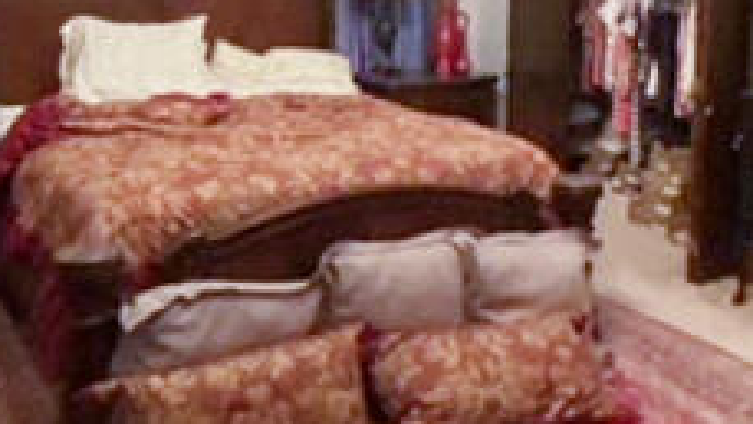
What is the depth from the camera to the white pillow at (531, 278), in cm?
353.9
